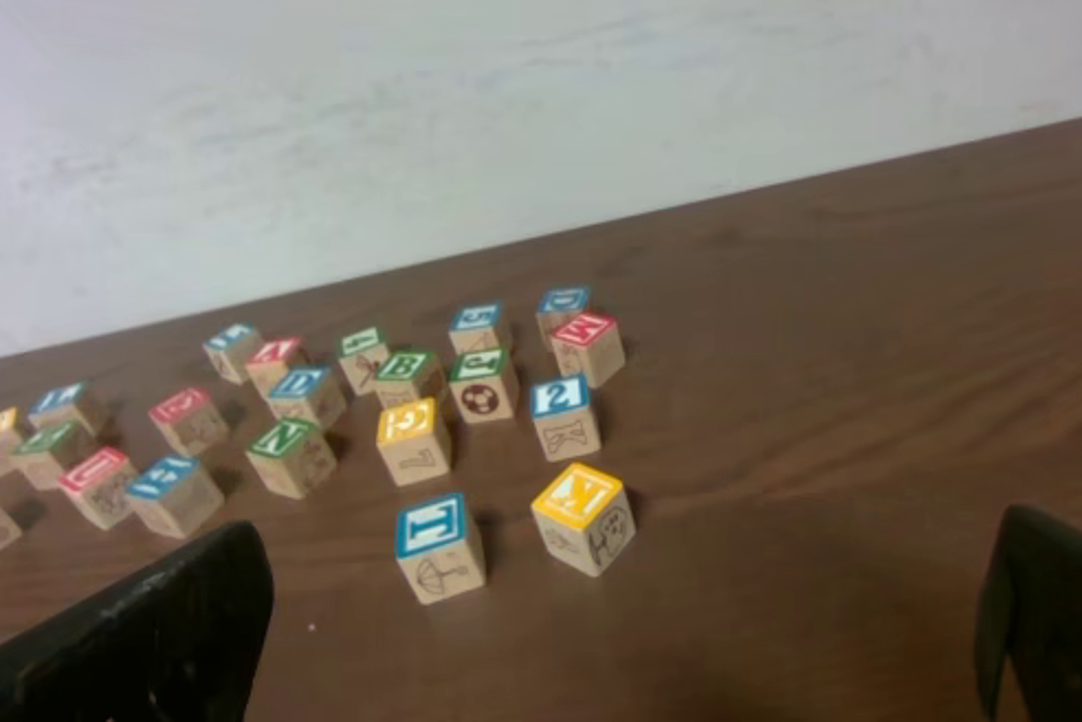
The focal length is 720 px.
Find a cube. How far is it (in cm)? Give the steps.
Location: (581, 509)
Edges: (551, 484), (618, 551)
Apparent size = √((618 − 551)² + (551 − 484)²) = 95 px
True size ≈ 4.0 cm
Depth = focal length × true size ÷ apparent size = 720 × 4.0 ÷ 95 = 30.3 cm
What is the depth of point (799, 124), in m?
0.596
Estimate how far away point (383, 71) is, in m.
0.548
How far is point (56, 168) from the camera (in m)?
0.568
